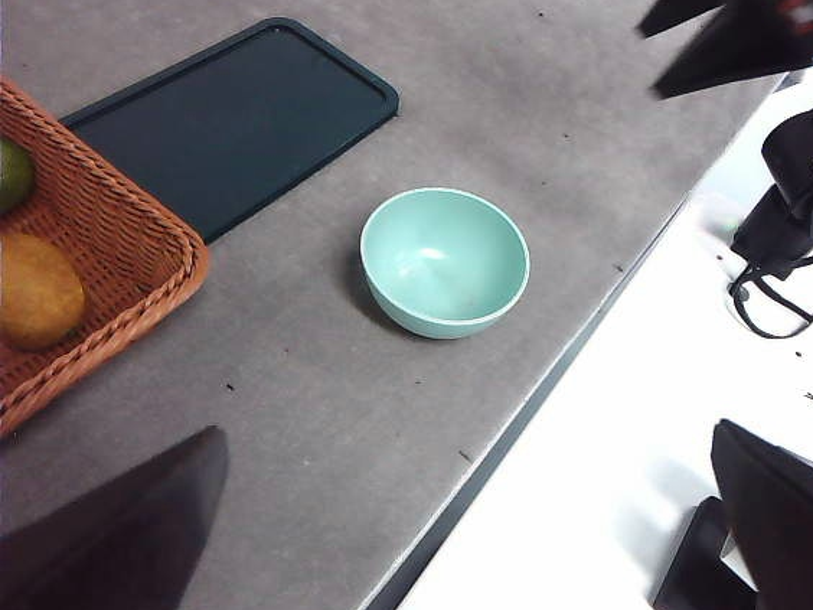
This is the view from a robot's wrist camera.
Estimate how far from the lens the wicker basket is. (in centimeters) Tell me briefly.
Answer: 43.0 cm from the camera.
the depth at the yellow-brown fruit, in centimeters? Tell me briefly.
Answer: It's roughly 37.6 cm from the lens.
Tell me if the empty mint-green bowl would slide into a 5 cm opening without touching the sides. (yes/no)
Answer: no
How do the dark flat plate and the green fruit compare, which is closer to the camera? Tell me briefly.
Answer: the green fruit
